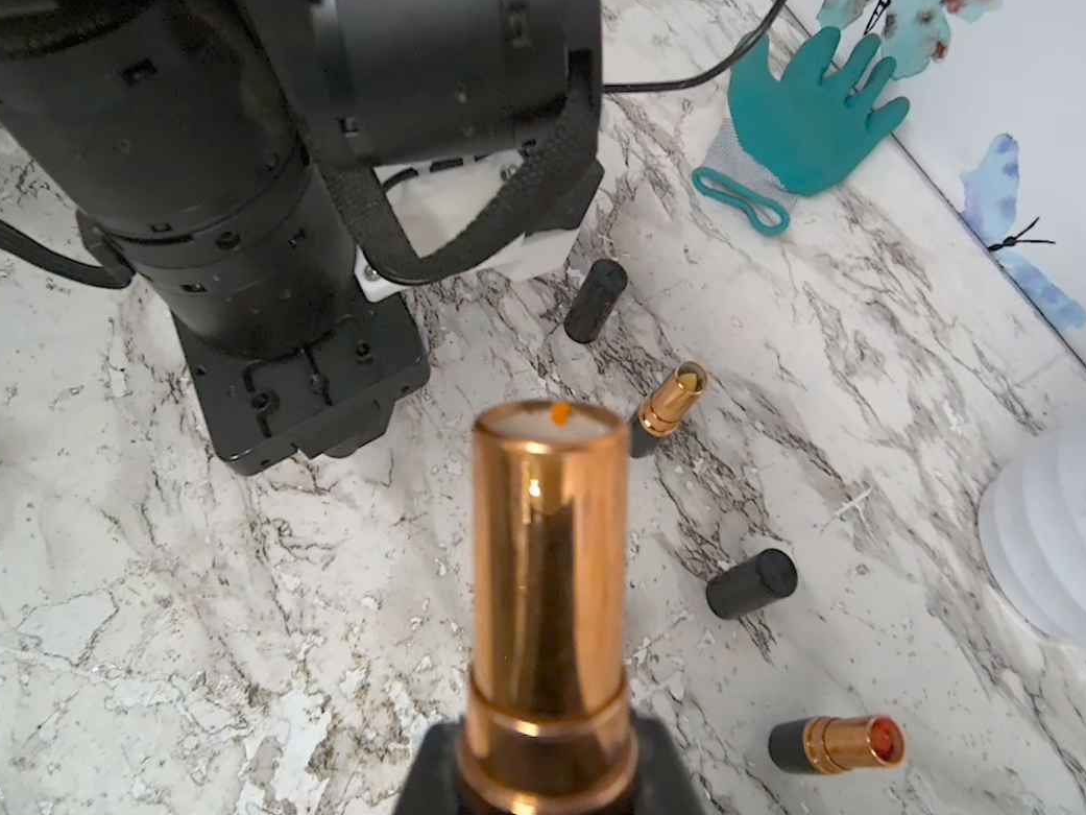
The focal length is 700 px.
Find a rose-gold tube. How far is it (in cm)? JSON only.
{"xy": [580, 770], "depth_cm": 7.1}
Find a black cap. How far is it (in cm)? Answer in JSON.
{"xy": [754, 583], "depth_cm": 29.8}
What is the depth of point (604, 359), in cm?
37.8
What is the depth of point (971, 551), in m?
0.383
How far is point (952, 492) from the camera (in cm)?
39.9
